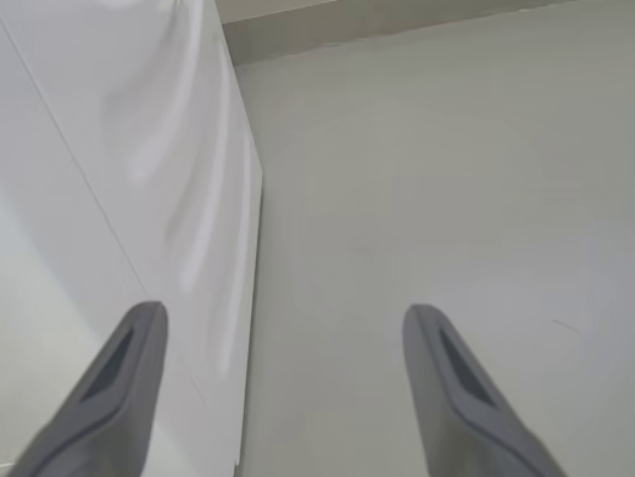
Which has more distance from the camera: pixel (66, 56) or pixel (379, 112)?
Pixel (379, 112)
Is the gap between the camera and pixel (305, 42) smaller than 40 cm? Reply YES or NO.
NO
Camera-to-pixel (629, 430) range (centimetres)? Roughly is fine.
43 cm
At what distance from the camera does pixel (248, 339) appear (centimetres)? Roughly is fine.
55 cm
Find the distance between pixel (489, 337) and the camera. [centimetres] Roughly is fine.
51 cm
